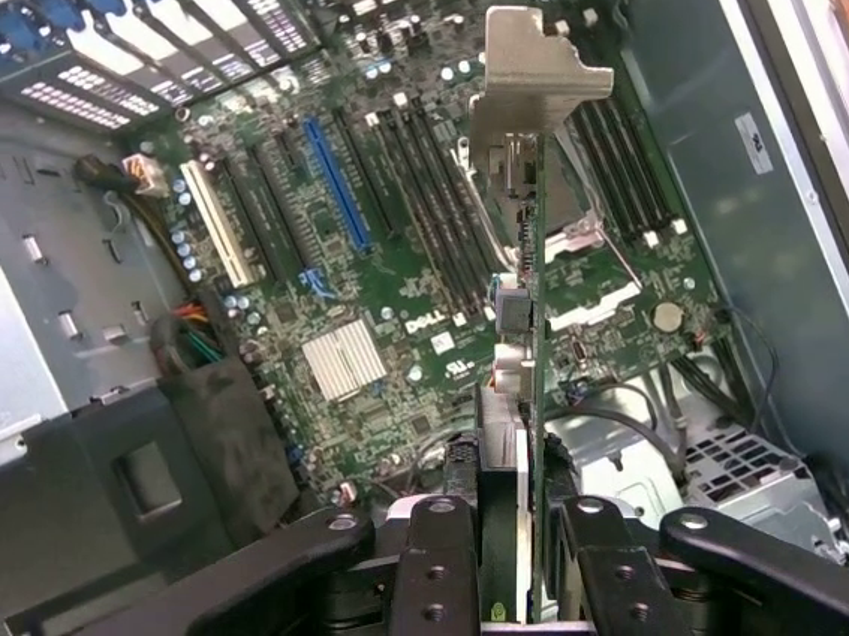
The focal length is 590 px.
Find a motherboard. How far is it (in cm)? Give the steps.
Pixel: (337, 220)
Edge pixels: (219, 303), (641, 112)
Apparent size = sqrt((641 - 219)^2 + (303 - 112)^2) = 463 px
Real size ≈ 30.6 cm
Depth = focal length * real size / apparent size = 590 * 30.6 / 463 = 39.0 cm
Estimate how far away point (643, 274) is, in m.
0.40
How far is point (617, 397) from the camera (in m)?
0.40
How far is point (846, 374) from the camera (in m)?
0.28
